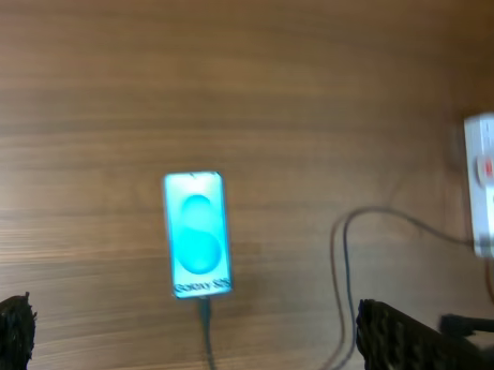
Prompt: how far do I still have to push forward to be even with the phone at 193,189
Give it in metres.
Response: 0.306 metres.

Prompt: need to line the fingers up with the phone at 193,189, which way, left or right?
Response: Left.

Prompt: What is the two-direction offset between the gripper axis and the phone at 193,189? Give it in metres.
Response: Left: 0.011 metres; down: 0.106 metres.

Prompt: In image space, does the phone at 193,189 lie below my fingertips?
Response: No.

